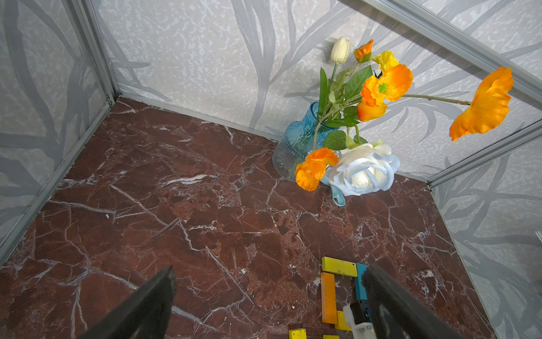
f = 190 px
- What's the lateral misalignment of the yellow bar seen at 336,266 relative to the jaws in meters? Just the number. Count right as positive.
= 0.158
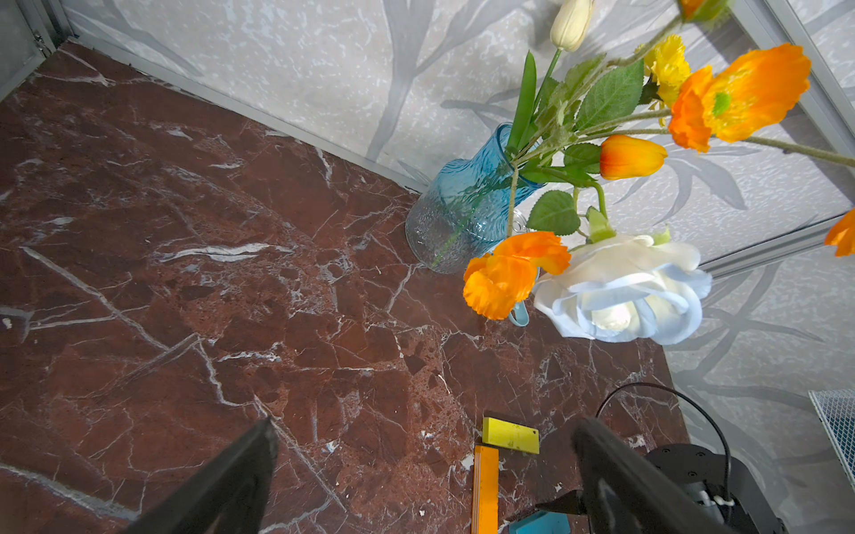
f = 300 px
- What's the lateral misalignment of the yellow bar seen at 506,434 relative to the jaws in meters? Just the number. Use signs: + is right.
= 0.108
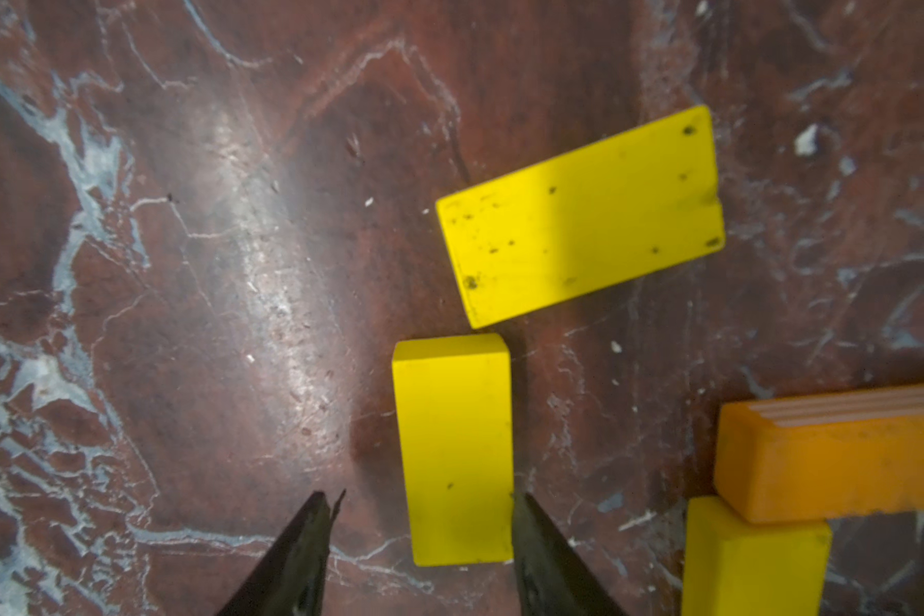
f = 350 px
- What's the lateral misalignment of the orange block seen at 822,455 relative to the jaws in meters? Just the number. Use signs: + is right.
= 0.106
